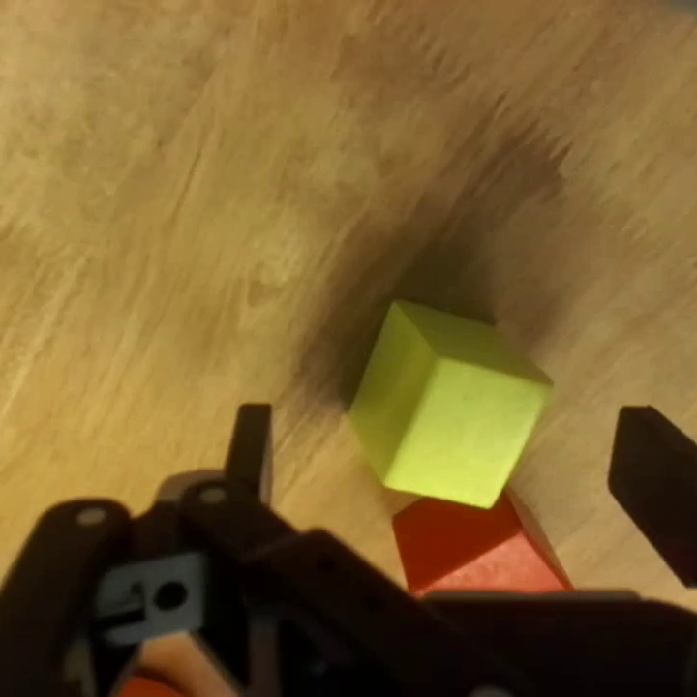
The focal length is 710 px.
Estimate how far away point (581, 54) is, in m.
0.15
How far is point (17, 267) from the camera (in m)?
0.16
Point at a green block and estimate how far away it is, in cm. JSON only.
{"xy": [451, 395], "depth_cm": 14.6}
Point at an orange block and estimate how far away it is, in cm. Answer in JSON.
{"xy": [469, 548], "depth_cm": 17.5}
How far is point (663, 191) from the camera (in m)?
0.16
